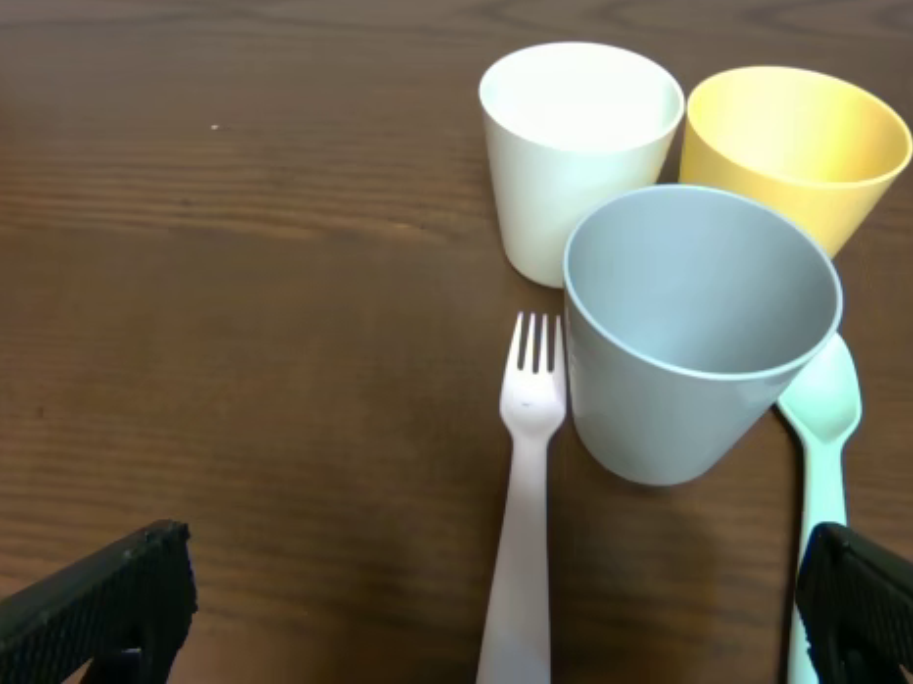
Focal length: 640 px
* **tool-frame planar end effector move to the yellow cup at [798, 142]:** 0.127 metres to the right, then 0.028 metres up
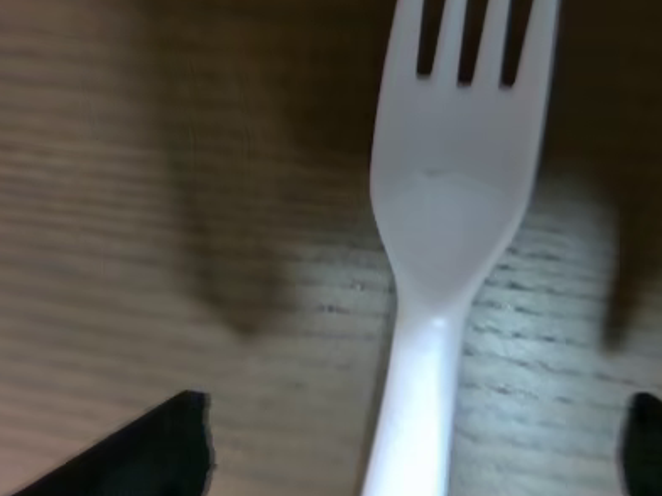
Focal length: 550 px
* **tool-frame planar end effector move to the white plastic fork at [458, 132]:** 0.009 metres to the right, then 0.048 metres up
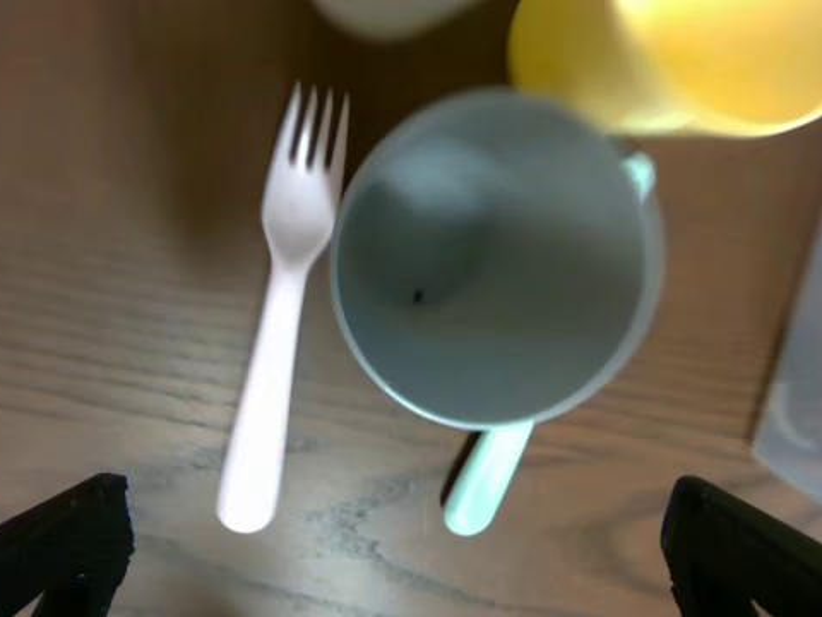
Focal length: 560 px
* **tool-frame planar end effector move to the yellow cup:** 0.092 metres to the right, then 0.065 metres up
